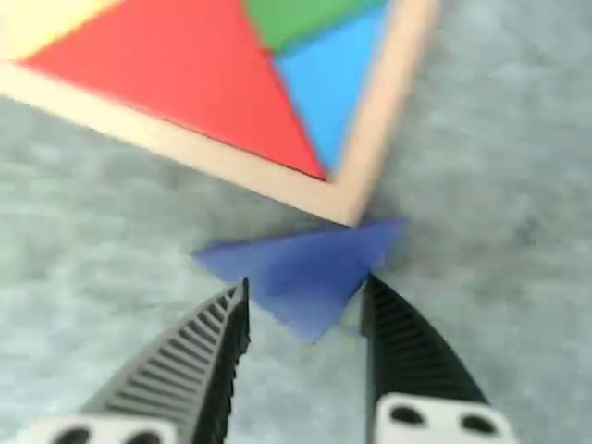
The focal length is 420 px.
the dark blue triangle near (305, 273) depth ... 11.9 cm
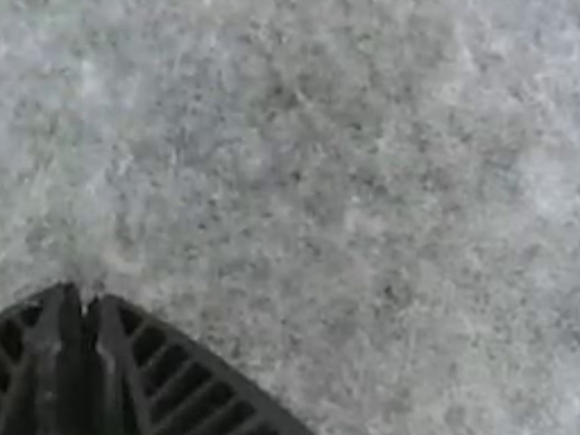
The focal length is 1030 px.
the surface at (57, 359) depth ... 11.5 cm
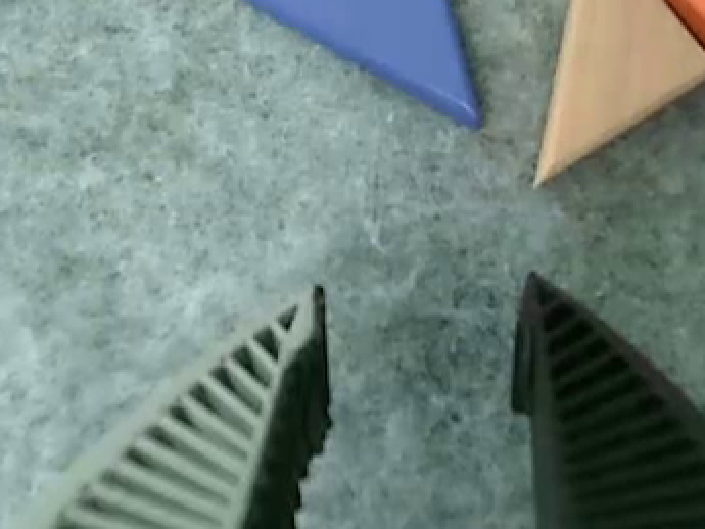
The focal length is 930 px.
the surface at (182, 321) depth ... 15.3 cm
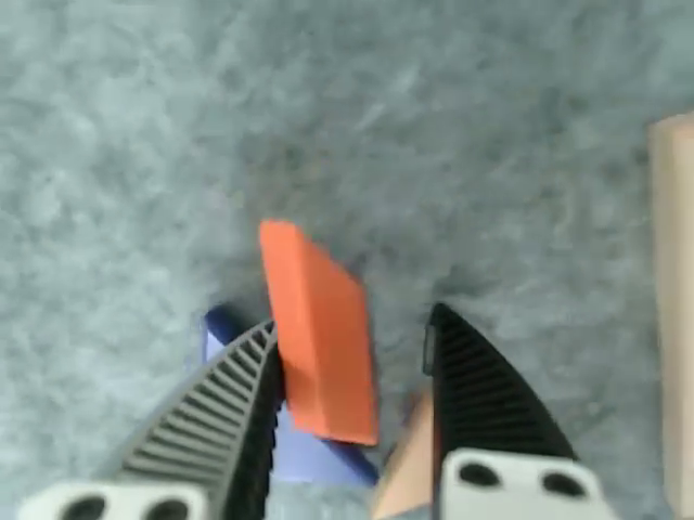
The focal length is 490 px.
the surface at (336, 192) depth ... 10.0 cm
